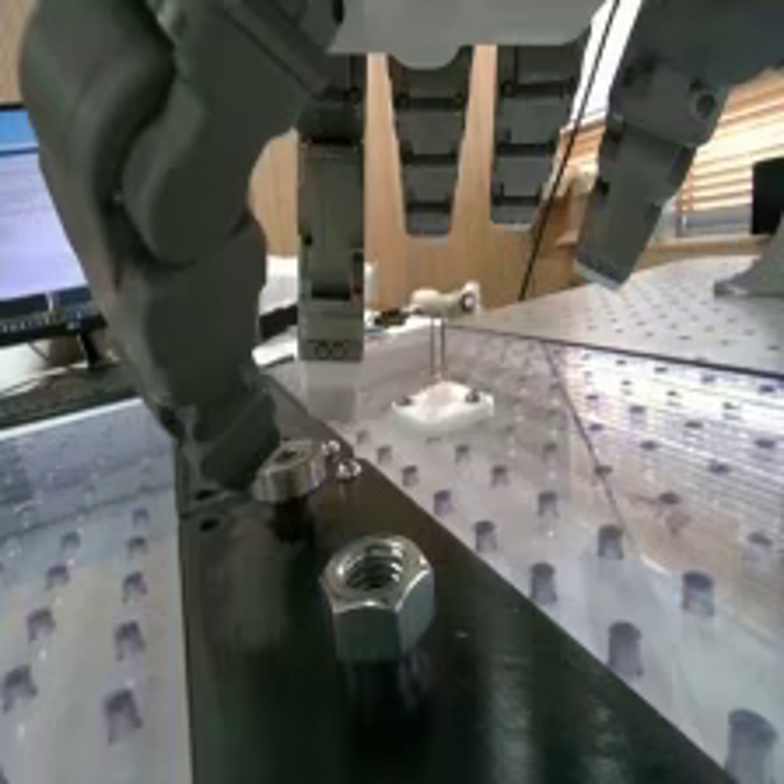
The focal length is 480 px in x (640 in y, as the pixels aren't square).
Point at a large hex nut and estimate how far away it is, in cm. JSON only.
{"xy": [397, 607], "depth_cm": 7.9}
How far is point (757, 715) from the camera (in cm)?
8.1
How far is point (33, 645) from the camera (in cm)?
13.0
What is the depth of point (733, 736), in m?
0.079
